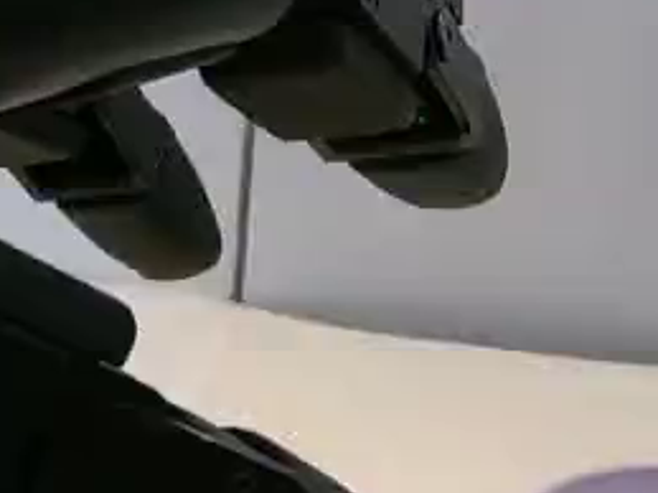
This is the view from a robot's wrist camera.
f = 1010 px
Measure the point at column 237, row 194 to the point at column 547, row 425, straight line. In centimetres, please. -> 24.1 cm
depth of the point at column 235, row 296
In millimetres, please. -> 665 mm
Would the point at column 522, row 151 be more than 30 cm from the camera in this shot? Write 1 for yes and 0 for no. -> 1
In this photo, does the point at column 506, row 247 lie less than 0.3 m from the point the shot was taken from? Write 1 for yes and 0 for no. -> 0
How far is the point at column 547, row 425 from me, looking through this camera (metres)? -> 0.535 m
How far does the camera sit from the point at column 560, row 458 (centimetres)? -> 50.1 cm
